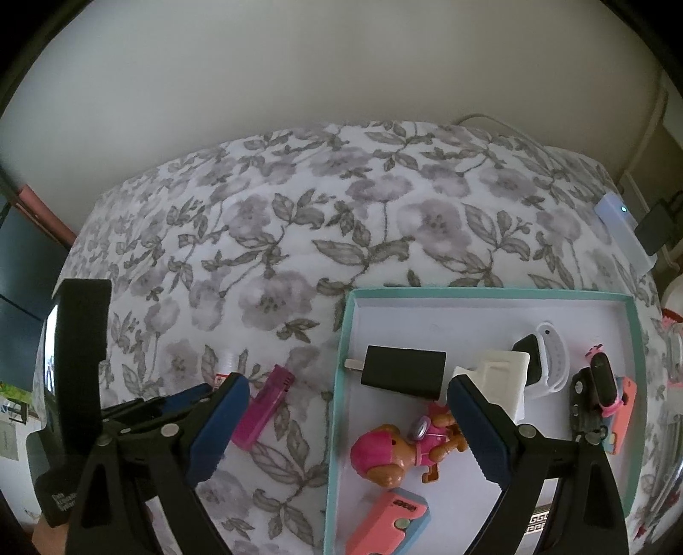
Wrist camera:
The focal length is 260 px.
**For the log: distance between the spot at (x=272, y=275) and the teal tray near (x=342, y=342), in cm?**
11.0 cm or so.

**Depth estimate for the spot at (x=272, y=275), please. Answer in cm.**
24.7 cm from the camera.

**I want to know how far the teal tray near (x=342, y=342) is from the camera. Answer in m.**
Somewhere near 0.181 m.

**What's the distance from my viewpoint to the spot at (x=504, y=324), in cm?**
That's 18.9 cm.

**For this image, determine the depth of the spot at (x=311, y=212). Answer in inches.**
10.6 in or so.

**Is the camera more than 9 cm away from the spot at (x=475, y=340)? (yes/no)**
Yes.

